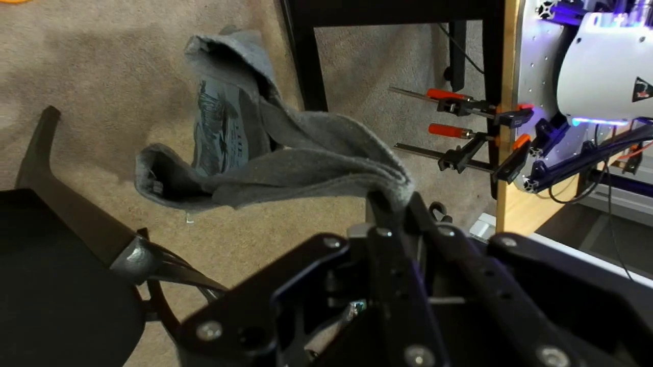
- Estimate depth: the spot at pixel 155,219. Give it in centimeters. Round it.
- Estimated at 113 centimeters.
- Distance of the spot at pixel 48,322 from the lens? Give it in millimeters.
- Around 592 millimeters.
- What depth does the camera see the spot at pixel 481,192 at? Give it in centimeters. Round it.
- Depth: 216 centimeters.
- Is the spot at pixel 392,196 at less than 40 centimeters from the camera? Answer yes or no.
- yes
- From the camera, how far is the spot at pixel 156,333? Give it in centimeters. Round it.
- Around 125 centimeters.
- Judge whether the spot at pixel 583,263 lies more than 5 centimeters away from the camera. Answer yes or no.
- yes
